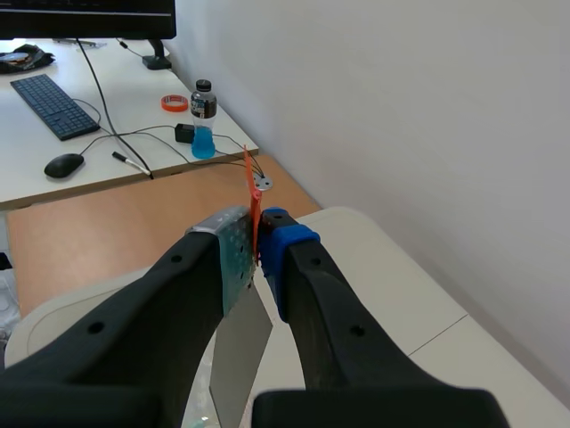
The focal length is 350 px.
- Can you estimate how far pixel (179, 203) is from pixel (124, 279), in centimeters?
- 46.4 centimeters
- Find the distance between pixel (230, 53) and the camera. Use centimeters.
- 115.6 centimeters
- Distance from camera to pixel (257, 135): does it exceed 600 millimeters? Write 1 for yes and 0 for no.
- 1
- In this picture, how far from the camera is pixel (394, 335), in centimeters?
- 46.7 centimeters
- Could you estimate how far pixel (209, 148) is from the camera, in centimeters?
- 105.0 centimeters
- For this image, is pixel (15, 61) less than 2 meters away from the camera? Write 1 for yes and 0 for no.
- 1
